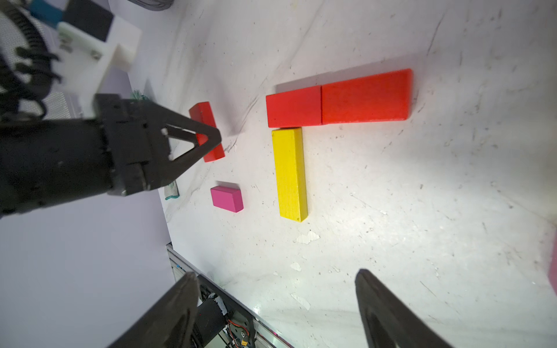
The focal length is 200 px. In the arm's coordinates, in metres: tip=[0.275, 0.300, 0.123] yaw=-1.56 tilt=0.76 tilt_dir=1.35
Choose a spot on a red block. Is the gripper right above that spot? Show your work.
Red block: pixel (374, 98)
Spot straight below the gripper: (359, 204)
Error right in the picture: about 0.005 m
Error up in the picture: about 0.081 m
Picture right, in the arm's axes = (cos(yaw), sin(yaw)) = (cos(-1.56), sin(-1.56)) = (0.011, -1.000)
Picture up, in the arm's axes = (-sin(yaw), cos(yaw)) = (1.000, 0.011)
Move = error right * picture right + error up * picture up = 0.005 * (0.011, -1.000) + 0.081 * (1.000, 0.011) = (0.081, -0.004) m
Goal = tip + move = (0.275, 0.300) + (0.081, -0.004) = (0.356, 0.296) m
Distance to move = sqrt(0.081^2 + (-0.004)^2) = 0.081 m
Lined up (within 0.02 m)? 0.081 >= 0.02, so no
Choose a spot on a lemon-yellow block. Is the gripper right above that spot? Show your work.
Lemon-yellow block: pixel (287, 138)
Spot straight below the gripper: (359, 204)
Error right in the picture: about -0.069 m
Error up in the picture: about 0.048 m
Picture right, in the arm's axes = (cos(yaw), sin(yaw)) = (cos(-1.56), sin(-1.56)) = (0.011, -1.000)
Picture up, in the arm's axes = (-sin(yaw), cos(yaw)) = (1.000, 0.011)
Move = error right * picture right + error up * picture up = -0.069 * (0.011, -1.000) + 0.048 * (1.000, 0.011) = (0.047, 0.070) m
Goal = tip + move = (0.275, 0.300) + (0.047, 0.070) = (0.322, 0.370) m
Distance to move = sqrt(0.047^2 + 0.070^2) = 0.084 m
Lined up (within 0.02 m)? 0.084 >= 0.02, so no
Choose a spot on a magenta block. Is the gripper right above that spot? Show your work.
Magenta block: pixel (227, 197)
Spot straight below the gripper: (359, 204)
Error right in the picture: about -0.178 m
Error up in the picture: about -0.045 m (measured in the arm's xy plane; from this camera angle, the point appears above the landing spot)
Picture right, in the arm's axes = (cos(yaw), sin(yaw)) = (cos(-1.56), sin(-1.56)) = (0.011, -1.000)
Picture up, in the arm's axes = (-sin(yaw), cos(yaw)) = (1.000, 0.011)
Move = error right * picture right + error up * picture up = -0.178 * (0.011, -1.000) + (-0.045) * (1.000, 0.011) = (-0.047, 0.178) m
Goal = tip + move = (0.275, 0.300) + (-0.047, 0.178) = (0.228, 0.478) m
Distance to move = sqrt((-0.047)^2 + 0.178^2) = 0.184 m
Lined up (within 0.02 m)? 0.184 >= 0.02, so no
